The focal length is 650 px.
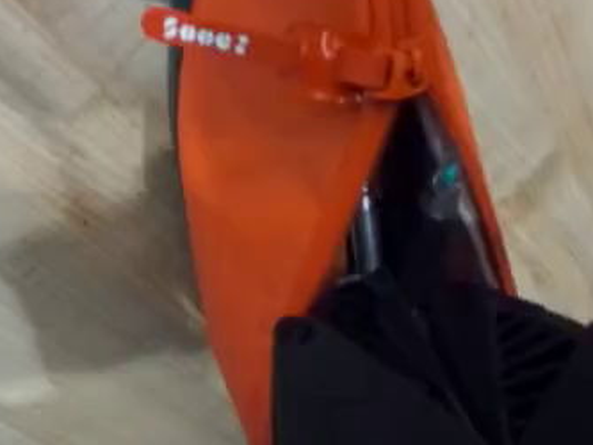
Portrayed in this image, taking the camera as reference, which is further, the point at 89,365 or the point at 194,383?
the point at 194,383

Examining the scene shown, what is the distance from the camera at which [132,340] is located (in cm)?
28.3

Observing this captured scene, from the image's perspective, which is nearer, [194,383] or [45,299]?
[45,299]

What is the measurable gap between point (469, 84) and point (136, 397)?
0.674 feet

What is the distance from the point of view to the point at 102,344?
0.278 m

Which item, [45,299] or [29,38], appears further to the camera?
[45,299]

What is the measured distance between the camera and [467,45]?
277mm

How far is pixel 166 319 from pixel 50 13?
5.28 inches

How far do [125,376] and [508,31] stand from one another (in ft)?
0.738

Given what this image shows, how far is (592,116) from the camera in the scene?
1.040 ft

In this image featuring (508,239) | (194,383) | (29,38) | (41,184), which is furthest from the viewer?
(508,239)

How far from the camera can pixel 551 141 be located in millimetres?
315

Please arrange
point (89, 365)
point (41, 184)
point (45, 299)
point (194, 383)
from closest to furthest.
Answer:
point (41, 184) → point (45, 299) → point (89, 365) → point (194, 383)

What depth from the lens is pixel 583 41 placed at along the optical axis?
0.973 ft

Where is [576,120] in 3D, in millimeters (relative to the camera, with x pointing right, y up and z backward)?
(132, 48, -315)

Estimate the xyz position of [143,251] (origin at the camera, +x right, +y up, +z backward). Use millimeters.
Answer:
(-64, -12, -266)

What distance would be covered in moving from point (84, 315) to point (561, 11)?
0.241 meters

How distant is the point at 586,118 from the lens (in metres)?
0.317

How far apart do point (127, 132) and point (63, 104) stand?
0.025m

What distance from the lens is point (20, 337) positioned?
26.3cm

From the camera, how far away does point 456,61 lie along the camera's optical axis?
279 mm

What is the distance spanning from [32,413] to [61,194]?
0.107 m

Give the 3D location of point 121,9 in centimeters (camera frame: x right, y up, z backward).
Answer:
(-6.0, 7.3, -22.4)
